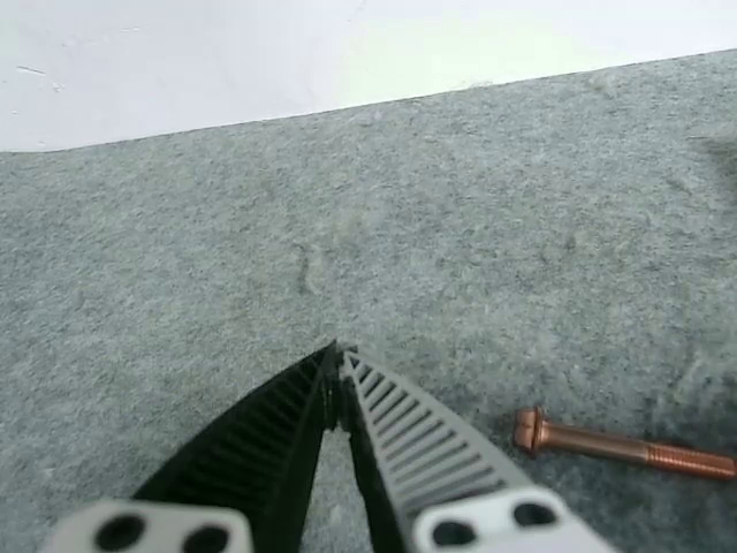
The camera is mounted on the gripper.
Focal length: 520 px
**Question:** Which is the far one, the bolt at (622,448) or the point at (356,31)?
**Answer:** the point at (356,31)

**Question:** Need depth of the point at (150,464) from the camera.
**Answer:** about 20.5 centimetres

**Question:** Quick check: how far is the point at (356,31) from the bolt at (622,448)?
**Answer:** about 30.6 centimetres

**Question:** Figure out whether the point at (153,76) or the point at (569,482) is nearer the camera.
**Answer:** the point at (569,482)

